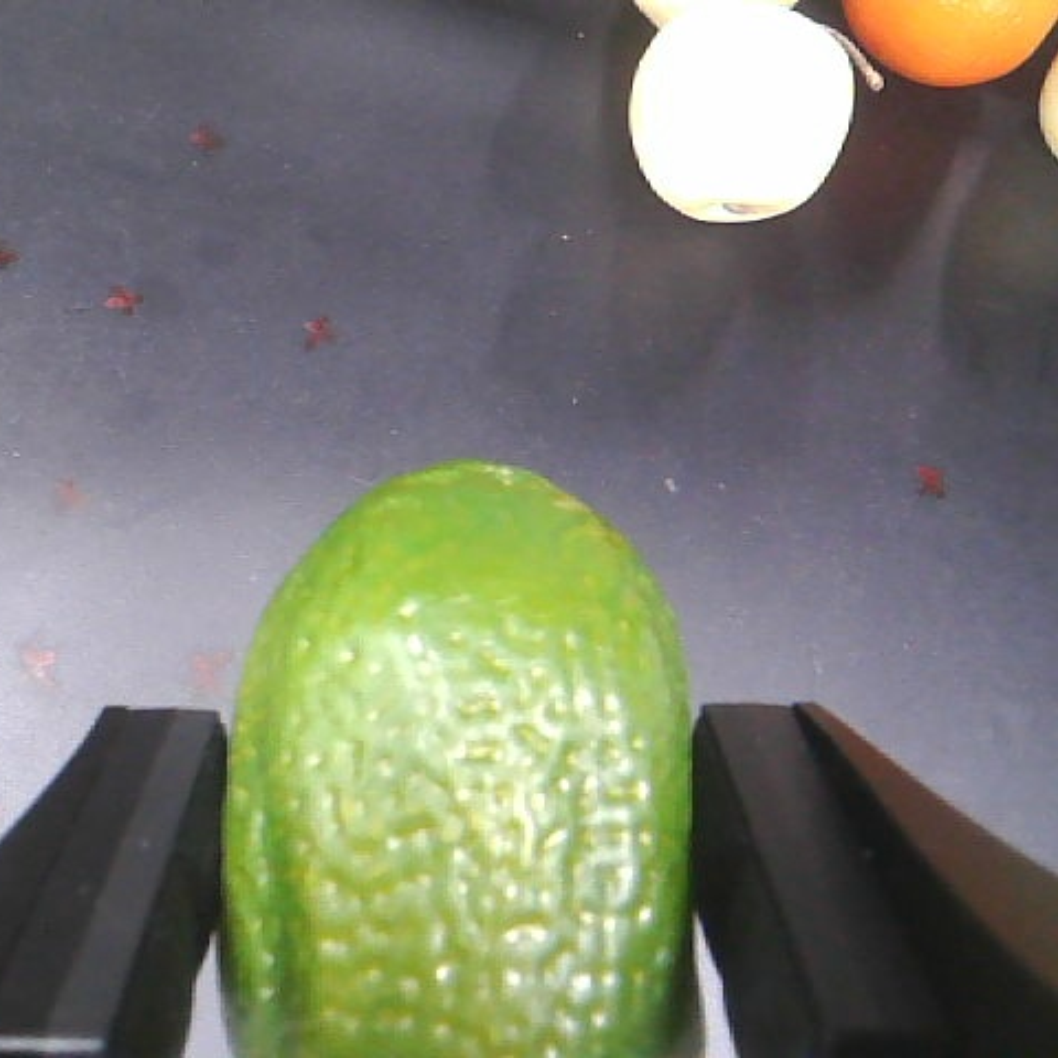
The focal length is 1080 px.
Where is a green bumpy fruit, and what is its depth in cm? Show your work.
Location: (457, 787)
Edges: (230, 759), (688, 759)
Span in pixels = 688 - 230 = 458 px
True span ~ 4.4 cm
Distance = focal length * true span / span in pixels = 1080 * 4.4 / 458 = 10.4 cm
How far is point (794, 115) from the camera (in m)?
0.389
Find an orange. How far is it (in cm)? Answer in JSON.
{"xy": [937, 42], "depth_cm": 43.3}
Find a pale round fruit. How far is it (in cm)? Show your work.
Location: (741, 87)
Edges: (629, 111), (851, 111)
Span in pixels = 851 - 629 = 222 px
True span ~ 8.1 cm
Distance = focal length * true span / span in pixels = 1080 * 8.1 / 222 = 39.4 cm
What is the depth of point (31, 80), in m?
0.431
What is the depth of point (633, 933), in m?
0.094
